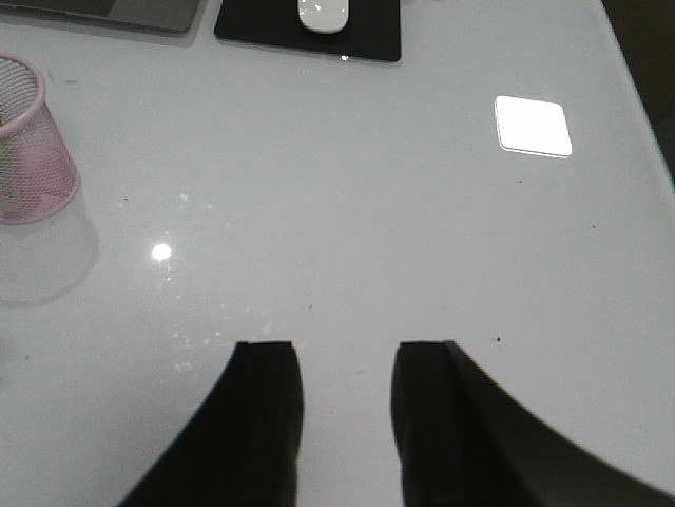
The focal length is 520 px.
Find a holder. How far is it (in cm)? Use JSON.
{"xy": [32, 143], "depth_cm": 37.0}
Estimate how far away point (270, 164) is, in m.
0.481
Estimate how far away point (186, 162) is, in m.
0.471
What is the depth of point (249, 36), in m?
0.575
